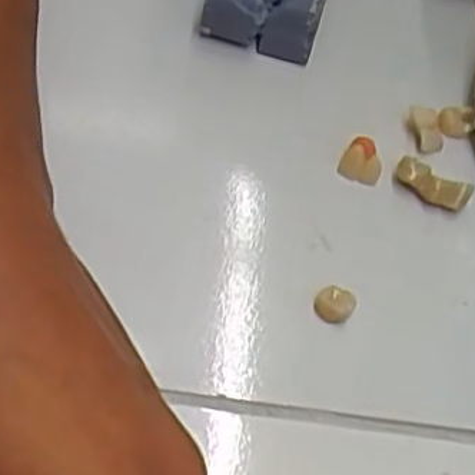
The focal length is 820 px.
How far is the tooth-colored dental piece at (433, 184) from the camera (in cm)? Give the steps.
Opposite edges: (395, 167), (468, 202)
True size ≈ 2.8 cm
Size in pixels = √((468 - 395)² + (202 - 167)²) = 81 px
Depth = focal length × true size / size in pixels = 820 × 2.8 / 81 = 28.3 cm
